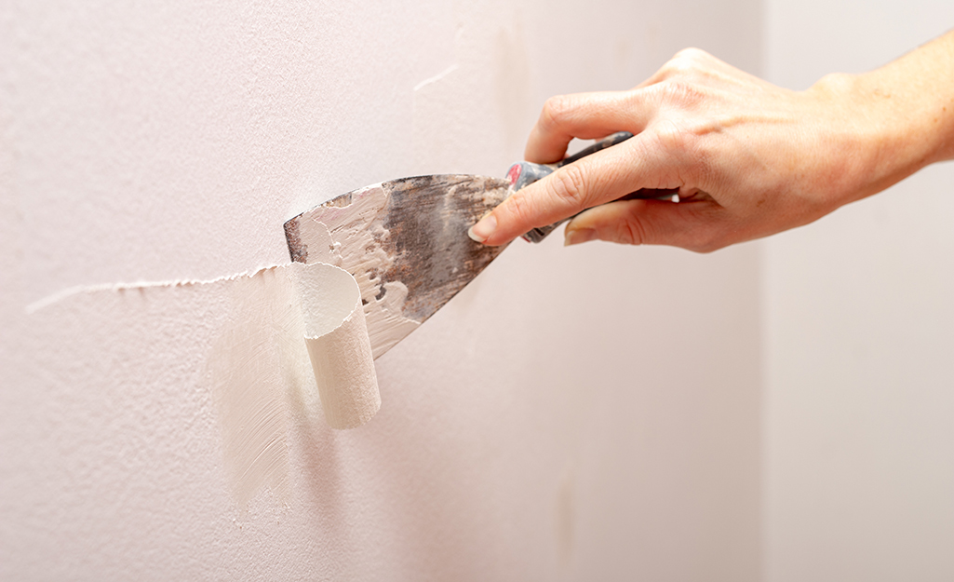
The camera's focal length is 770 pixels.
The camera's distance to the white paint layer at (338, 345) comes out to 288 millimeters.
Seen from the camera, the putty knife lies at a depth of 324 millimeters.
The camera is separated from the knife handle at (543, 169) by 374 millimeters.
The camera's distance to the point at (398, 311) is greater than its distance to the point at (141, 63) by 75 millimeters.
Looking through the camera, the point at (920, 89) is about 410 millimeters away.
